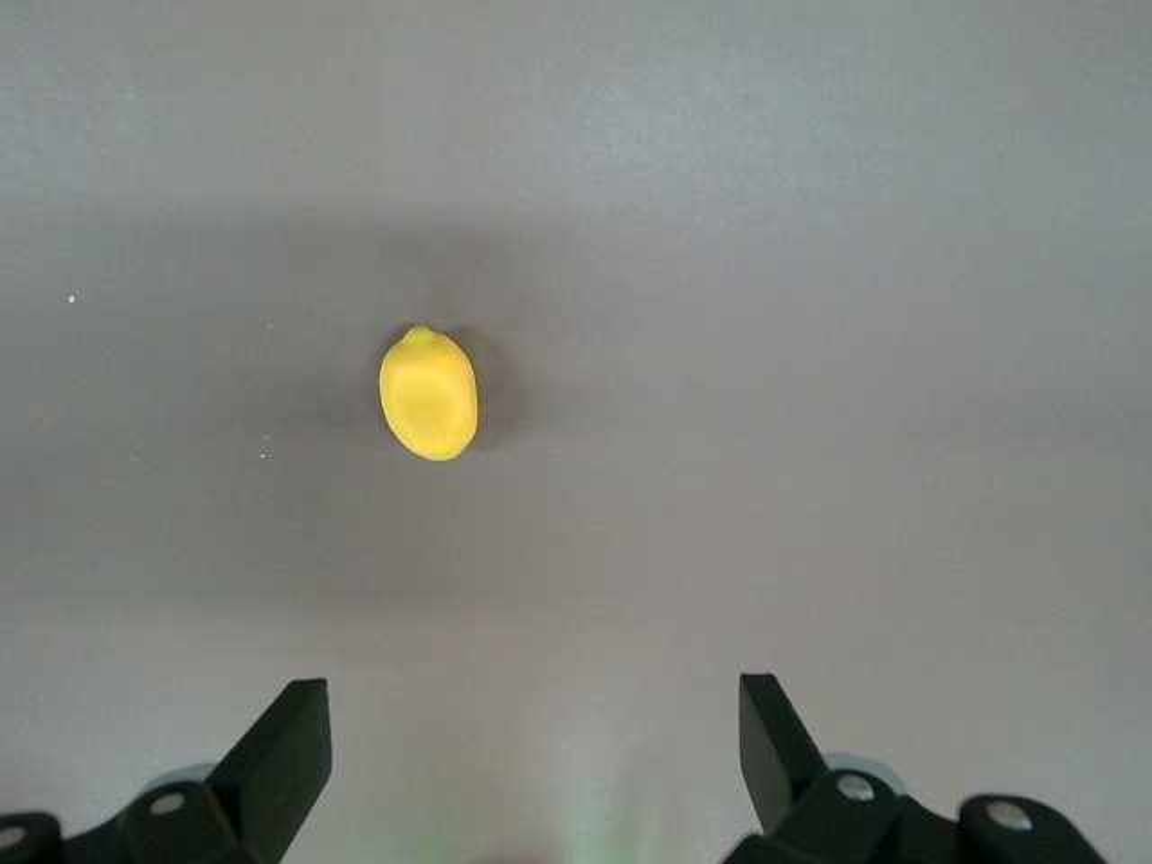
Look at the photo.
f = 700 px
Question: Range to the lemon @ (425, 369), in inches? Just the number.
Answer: 17.2

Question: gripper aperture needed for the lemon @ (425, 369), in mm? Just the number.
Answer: 61

